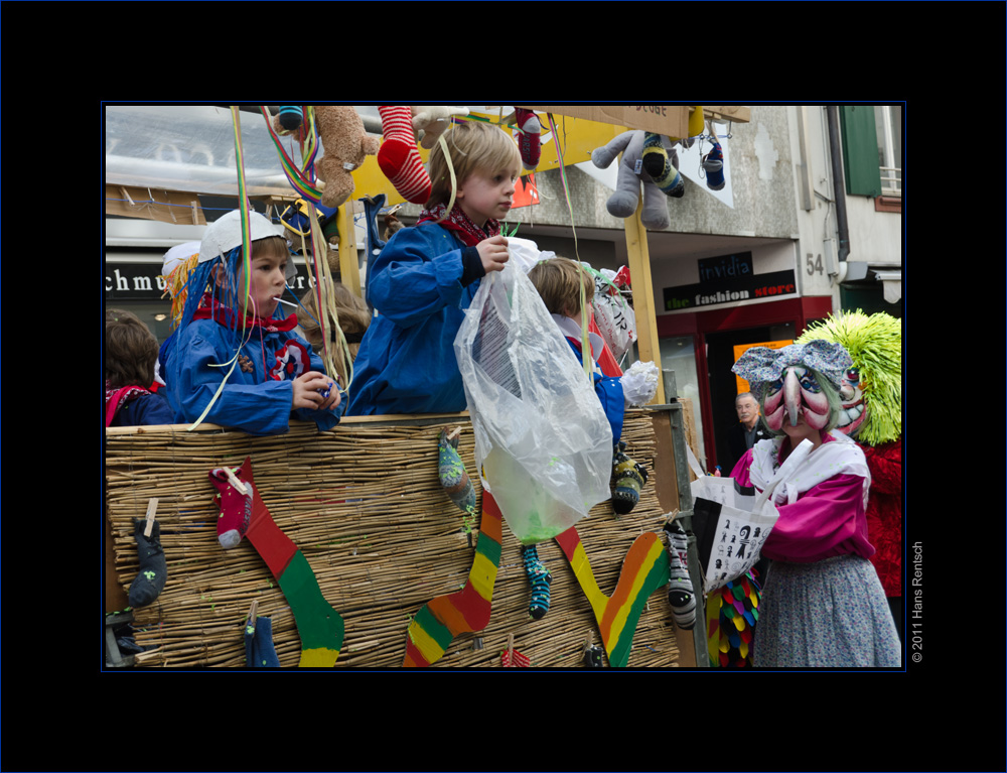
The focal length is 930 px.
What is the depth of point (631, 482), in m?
2.74
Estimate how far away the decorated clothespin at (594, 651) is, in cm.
262.1
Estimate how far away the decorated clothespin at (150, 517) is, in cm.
179.8
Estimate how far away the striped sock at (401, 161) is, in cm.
231.4
